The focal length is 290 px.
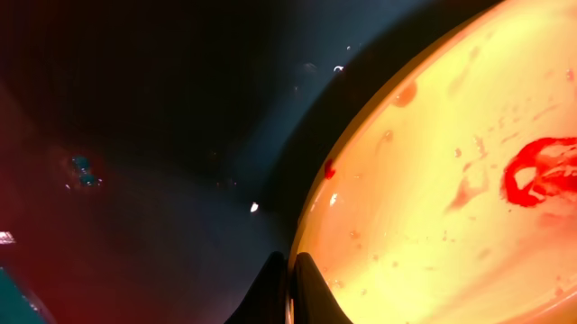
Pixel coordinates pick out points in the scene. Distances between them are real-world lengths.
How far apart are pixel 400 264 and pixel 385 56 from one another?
76 millimetres

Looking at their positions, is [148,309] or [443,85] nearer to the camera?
[443,85]

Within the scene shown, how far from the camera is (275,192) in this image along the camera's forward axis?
0.339 ft

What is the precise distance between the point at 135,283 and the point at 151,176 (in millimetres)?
51

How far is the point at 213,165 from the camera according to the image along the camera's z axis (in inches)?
3.83

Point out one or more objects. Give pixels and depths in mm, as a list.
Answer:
- plate [451, 226]: 111 mm

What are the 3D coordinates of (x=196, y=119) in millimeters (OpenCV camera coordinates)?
(-29, -14, 90)

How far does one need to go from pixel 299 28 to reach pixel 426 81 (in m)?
0.044

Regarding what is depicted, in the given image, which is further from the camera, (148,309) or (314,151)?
(148,309)

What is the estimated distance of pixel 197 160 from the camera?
3.79 inches

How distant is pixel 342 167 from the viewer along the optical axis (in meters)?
0.096

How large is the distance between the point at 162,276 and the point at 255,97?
3.28 inches

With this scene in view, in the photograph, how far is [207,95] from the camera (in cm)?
8.7

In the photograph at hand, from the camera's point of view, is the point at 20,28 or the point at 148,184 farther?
the point at 148,184

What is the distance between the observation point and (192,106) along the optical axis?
0.289 feet

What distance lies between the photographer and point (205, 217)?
10.6 centimetres

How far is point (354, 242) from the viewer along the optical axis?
0.103m

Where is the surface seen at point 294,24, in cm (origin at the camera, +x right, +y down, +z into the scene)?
(0.1, -3.8, 8.0)
